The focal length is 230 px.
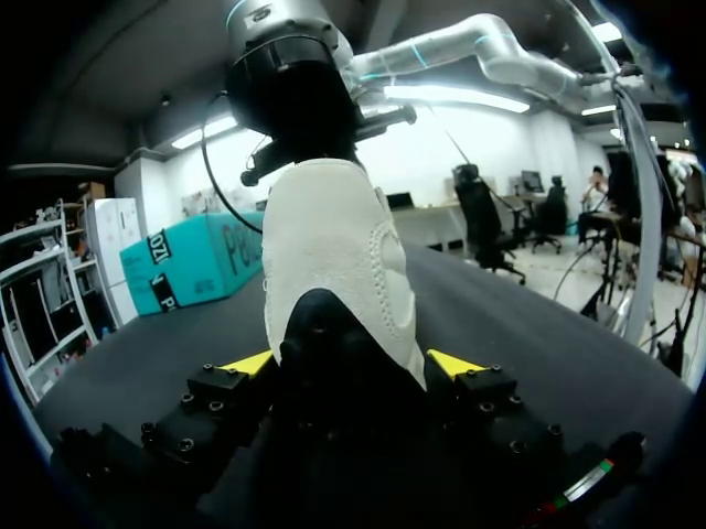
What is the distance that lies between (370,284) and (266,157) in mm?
137

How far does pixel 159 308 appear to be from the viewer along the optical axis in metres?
0.36

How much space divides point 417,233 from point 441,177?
0.94m

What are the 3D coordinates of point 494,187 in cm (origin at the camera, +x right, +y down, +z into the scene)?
(238.1, -139.3, 323.9)

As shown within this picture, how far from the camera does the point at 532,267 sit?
6.794 ft

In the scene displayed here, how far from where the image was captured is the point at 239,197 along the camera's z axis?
2748mm

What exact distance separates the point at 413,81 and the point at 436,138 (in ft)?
3.24

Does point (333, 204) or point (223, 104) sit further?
point (223, 104)

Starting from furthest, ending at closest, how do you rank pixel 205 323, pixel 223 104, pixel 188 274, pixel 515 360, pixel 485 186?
pixel 223 104 → pixel 485 186 → pixel 188 274 → pixel 205 323 → pixel 515 360

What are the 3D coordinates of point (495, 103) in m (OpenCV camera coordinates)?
(2.421, -2.851, 2.634)

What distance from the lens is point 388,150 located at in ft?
9.78

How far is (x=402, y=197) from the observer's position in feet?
9.57

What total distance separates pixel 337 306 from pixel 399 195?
10.059 feet

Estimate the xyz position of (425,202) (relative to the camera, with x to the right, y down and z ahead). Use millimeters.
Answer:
(1039, -989, 3174)

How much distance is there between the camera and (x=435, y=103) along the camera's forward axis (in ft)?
9.40

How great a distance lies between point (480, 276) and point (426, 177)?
3.28 metres

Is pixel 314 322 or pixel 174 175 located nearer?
pixel 314 322

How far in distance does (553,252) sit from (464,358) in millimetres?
3463

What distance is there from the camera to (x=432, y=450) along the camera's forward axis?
72 mm

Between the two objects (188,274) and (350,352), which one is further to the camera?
(188,274)

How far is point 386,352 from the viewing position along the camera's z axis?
81mm

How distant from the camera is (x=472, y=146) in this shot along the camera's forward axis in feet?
10.06

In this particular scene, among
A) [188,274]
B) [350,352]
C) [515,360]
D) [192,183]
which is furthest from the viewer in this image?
[192,183]
